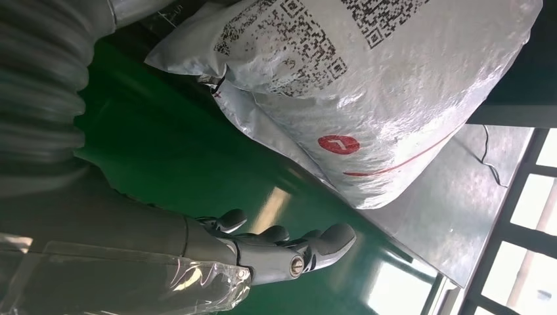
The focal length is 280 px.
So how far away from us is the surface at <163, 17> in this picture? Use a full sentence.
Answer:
The surface at <163, 17> is at a depth of 144 millimeters.
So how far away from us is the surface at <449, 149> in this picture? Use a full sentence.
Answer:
The surface at <449, 149> is at a depth of 402 millimeters.
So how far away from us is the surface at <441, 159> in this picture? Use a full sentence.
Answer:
The surface at <441, 159> is at a depth of 391 millimeters.
